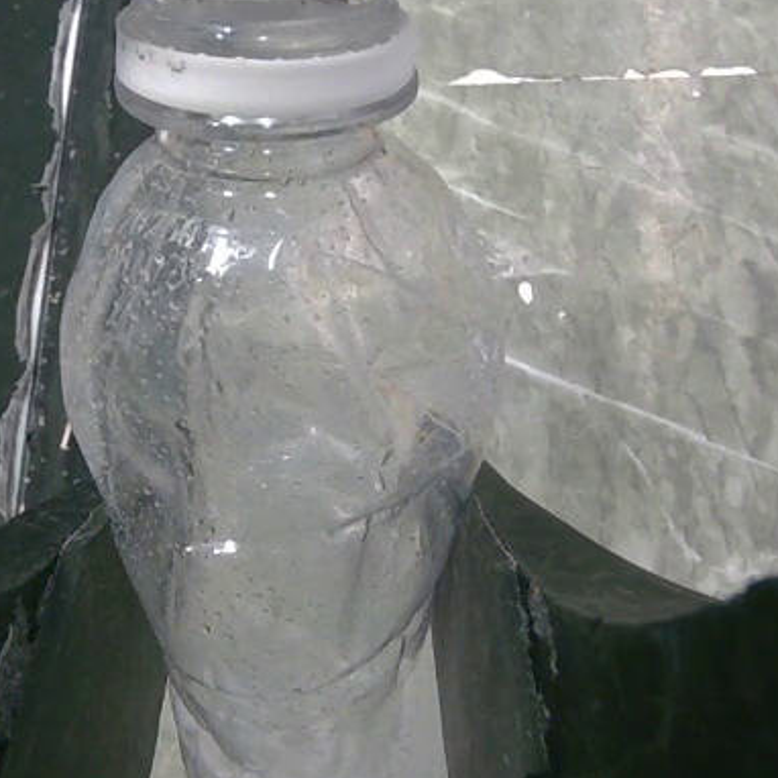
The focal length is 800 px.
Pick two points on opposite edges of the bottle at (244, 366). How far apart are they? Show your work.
True span ≈ 5.3 cm
Edges: (62, 336), (494, 409)
Span in the image = √((494 − 62)² + (409 − 336)²) = 438 px
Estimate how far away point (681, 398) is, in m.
0.279
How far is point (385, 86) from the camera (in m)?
0.079
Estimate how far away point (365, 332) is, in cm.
8.5
